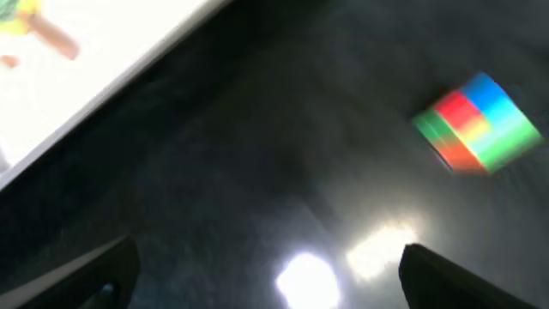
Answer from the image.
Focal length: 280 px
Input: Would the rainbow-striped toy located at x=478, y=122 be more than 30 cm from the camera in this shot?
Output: no
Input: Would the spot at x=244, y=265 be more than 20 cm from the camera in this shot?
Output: yes
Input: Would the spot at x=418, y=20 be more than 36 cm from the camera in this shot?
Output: no
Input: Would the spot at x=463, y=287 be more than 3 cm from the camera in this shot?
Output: yes
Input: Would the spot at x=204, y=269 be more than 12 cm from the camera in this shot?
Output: yes
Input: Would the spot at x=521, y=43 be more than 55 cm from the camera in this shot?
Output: no
